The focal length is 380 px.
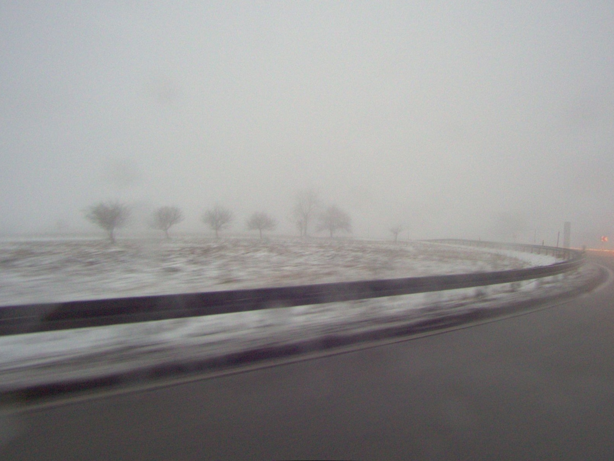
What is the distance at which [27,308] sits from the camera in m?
7.31

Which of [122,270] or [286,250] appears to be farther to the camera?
[286,250]

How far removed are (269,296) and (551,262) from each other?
12.1 metres

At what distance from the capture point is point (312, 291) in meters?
5.96

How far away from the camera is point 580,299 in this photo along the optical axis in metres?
9.24

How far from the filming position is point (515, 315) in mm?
7188

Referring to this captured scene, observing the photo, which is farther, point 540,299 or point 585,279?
point 585,279

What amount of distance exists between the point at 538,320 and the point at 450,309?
5.05 feet

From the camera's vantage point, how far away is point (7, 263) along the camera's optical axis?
51.4 ft

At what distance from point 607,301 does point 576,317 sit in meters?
3.04

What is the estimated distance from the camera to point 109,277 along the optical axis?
465 inches

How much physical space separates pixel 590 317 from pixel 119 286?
34.4ft

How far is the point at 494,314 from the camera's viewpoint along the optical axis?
7.39 meters

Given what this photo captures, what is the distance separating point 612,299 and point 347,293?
7.70m

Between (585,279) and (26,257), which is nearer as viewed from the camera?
(585,279)

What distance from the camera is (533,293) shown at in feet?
31.5

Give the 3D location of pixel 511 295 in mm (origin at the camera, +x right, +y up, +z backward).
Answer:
(5128, -1566, -9294)

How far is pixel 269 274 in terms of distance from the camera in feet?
41.8

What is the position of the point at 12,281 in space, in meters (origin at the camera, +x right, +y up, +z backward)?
(-8.26, -1.37, -10.92)

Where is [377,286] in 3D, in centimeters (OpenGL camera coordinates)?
(126, -96, -674)

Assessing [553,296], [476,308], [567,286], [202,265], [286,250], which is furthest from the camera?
[286,250]

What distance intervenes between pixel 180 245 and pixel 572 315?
27.2 m

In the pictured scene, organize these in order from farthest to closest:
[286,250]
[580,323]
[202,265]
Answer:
[286,250], [202,265], [580,323]
